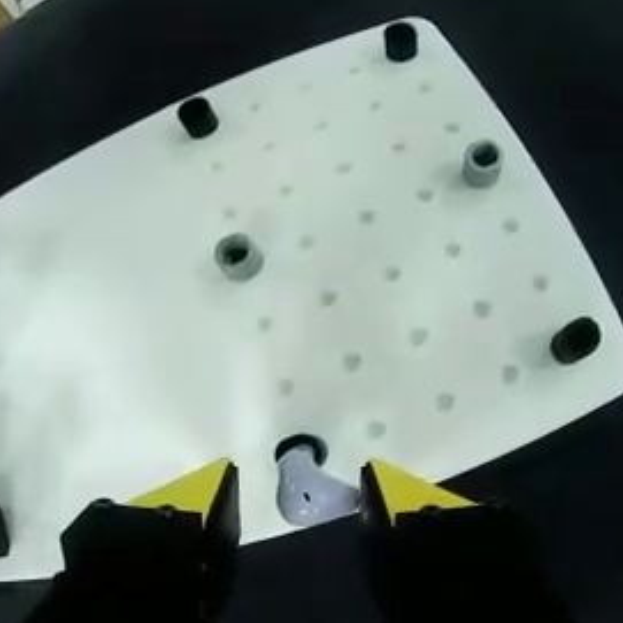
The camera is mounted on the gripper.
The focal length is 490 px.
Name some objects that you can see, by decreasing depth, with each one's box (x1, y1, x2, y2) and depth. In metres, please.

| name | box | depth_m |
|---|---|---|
| black cylinder | [177, 97, 218, 140] | 0.161 |
| black cylinder | [384, 23, 418, 62] | 0.159 |
| black cylinder | [549, 317, 602, 366] | 0.115 |

